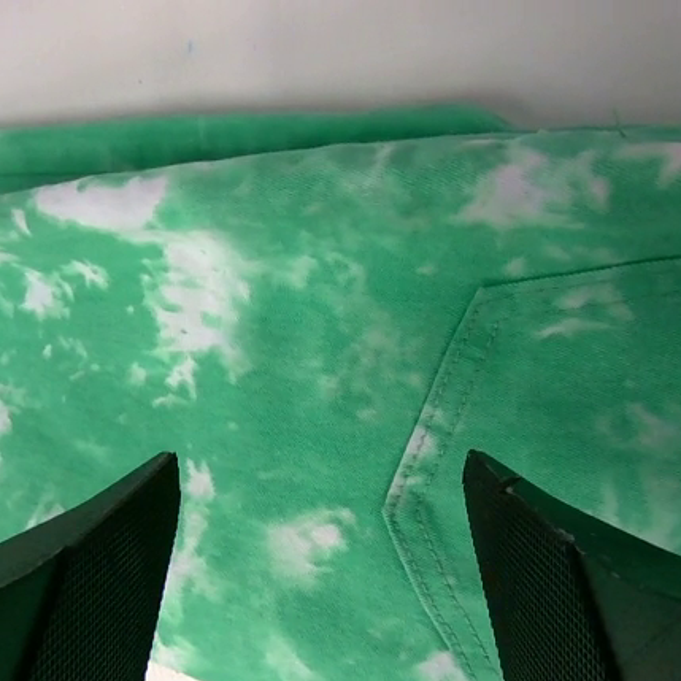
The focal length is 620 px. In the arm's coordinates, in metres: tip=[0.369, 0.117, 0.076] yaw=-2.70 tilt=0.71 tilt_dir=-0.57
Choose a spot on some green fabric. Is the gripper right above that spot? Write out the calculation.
Green fabric: at (592, 308)
Going straight down, the gripper lands at: (380, 413)
Gap right in the picture ≈ 0.056 m
Gap up in the picture ≈ 0.037 m
Picture right, in the arm's axes = (cos(yaw), sin(yaw)) = (cos(-2.70), sin(-2.70)) = (-0.904, -0.427)
Picture up, in the arm's axes = (-sin(yaw), cos(yaw)) = (0.427, -0.904)
Move = gap right × picture right + gap up × picture up = 0.056 × (-0.904, -0.427) + 0.037 × (0.427, -0.904) = (-0.035, -0.057) m
Goal = tip + move = (0.369, 0.117) + (-0.035, -0.057) = (0.334, 0.060) m
Distance to move = √((-0.035)² + (-0.057)²) = 0.067 m
Lined up (within 0.02 m)? 0.067 ≥ 0.02, so no
